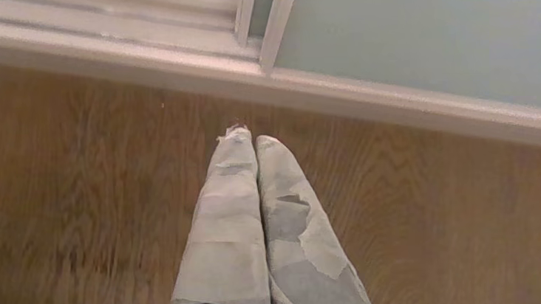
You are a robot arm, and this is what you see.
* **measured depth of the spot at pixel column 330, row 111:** 30.3 inches
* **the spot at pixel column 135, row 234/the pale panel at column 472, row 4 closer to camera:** the pale panel at column 472, row 4
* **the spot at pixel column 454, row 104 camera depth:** 28.4 inches
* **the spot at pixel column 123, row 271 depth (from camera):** 25.3 inches
